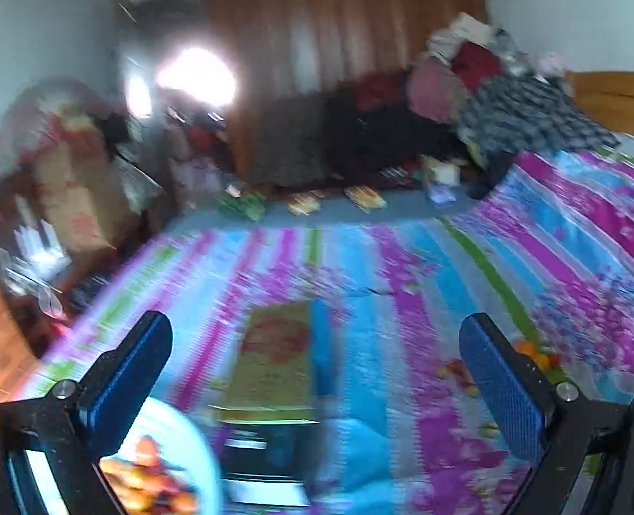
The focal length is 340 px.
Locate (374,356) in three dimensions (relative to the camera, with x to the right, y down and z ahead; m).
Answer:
(0.109, 0.190, 0.629)

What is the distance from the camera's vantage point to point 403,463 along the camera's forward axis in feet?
1.355

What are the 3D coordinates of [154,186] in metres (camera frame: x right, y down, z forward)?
(-1.082, -0.456, 2.064)

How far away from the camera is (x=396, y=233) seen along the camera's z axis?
110.0 centimetres

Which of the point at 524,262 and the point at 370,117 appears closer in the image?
the point at 524,262

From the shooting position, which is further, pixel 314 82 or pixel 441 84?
pixel 314 82

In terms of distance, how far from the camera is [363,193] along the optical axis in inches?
52.07

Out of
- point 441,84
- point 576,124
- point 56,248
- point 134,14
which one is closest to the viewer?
point 576,124

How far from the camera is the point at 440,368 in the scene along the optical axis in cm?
57.5

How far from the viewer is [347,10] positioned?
178.7 cm

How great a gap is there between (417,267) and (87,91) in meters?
2.509

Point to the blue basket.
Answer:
(198,471)

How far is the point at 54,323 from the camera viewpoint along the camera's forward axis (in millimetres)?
1226

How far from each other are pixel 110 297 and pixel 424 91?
5.367 ft

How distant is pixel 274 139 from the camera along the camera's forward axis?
2065 millimetres

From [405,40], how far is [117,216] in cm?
210.5

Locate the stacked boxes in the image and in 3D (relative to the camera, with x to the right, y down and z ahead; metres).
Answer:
[279, 360], at (-0.053, 0.150, 0.481)

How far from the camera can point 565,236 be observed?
0.794 meters

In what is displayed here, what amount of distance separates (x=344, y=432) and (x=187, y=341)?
40.7 centimetres
